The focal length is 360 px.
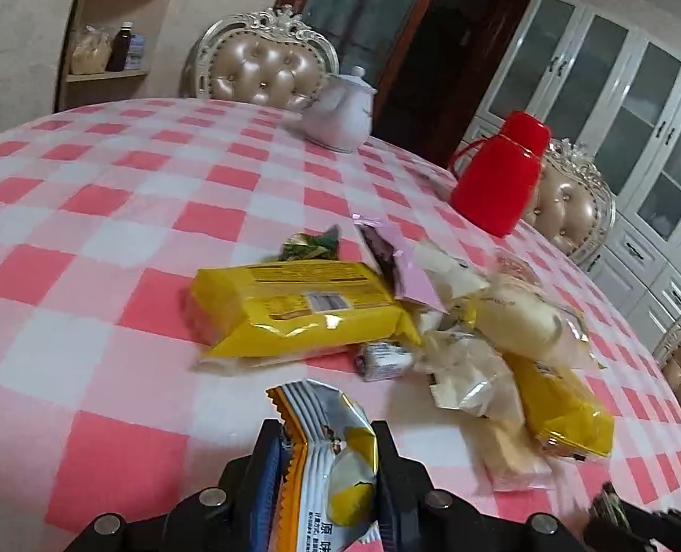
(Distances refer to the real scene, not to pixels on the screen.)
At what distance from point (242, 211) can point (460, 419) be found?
248mm

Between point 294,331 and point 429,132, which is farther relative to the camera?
point 429,132

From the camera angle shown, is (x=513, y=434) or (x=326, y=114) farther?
(x=326, y=114)

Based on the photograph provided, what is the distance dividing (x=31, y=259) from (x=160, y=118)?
41.7 centimetres

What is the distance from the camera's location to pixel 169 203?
0.936 ft

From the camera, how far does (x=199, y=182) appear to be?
0.34 metres

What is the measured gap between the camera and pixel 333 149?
619 millimetres

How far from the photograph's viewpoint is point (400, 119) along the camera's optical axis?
2.17 m

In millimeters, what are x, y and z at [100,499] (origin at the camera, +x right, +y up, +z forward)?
(-92, -80, 93)

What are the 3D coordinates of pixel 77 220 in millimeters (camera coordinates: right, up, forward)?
(-202, 53, 223)

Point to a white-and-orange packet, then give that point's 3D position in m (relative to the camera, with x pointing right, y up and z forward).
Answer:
(329,471), at (-0.003, -0.053, 0.086)

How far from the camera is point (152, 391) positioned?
0.14m

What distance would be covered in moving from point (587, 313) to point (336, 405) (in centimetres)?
60.0

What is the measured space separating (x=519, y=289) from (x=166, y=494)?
226mm

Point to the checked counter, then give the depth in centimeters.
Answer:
[39,240], 19.0 centimeters

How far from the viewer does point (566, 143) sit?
1071mm

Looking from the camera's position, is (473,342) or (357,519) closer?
(357,519)

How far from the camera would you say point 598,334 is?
460mm

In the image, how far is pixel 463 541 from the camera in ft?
0.18
